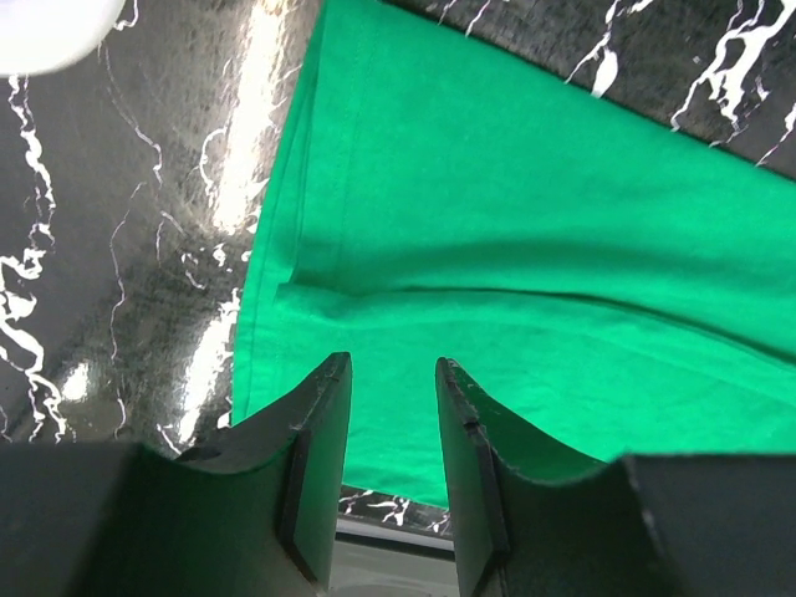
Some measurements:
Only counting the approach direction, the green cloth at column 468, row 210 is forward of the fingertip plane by 11 cm.
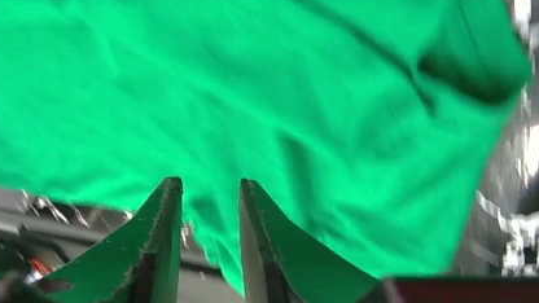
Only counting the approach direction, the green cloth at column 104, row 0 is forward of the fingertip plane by 12 cm.
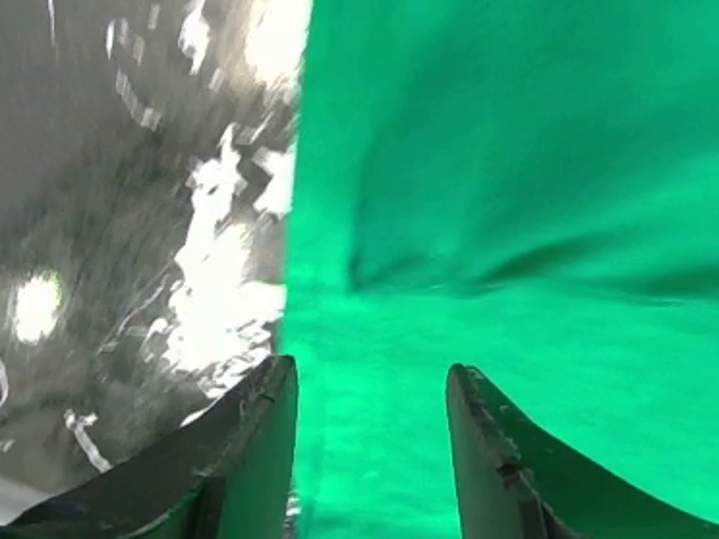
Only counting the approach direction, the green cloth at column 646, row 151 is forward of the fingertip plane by 3 cm.
